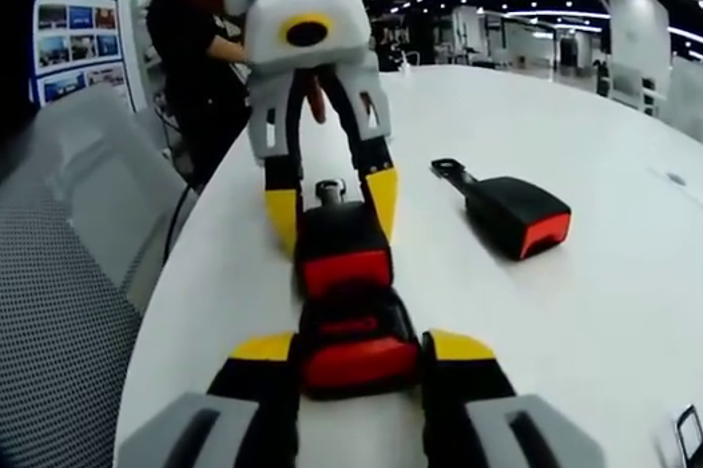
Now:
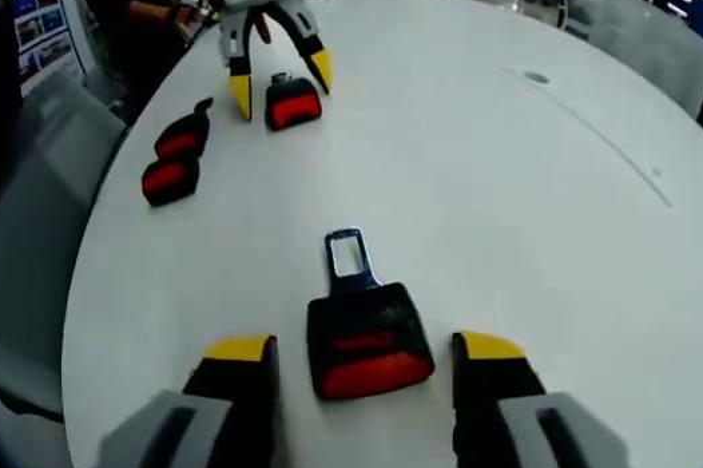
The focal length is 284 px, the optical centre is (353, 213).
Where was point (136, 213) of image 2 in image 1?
hidden
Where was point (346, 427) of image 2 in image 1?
moved
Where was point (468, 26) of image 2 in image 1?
[576, 113]
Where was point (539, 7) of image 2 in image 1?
[573, 79]
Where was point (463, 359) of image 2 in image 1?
on the gripper
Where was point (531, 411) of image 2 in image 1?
on the gripper
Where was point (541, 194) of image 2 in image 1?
out of view
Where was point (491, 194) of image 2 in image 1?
out of view
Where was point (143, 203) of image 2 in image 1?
hidden
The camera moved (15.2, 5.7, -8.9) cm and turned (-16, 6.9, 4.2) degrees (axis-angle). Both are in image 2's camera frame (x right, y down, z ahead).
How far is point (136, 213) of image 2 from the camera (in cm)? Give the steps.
Same point in image 1: hidden, so can't triangulate
Depth by eye ≈ 20.7 cm
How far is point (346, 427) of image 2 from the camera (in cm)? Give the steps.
Same point in image 1: it moved, so can't triangulate
Depth by eye ≈ 10.0 cm
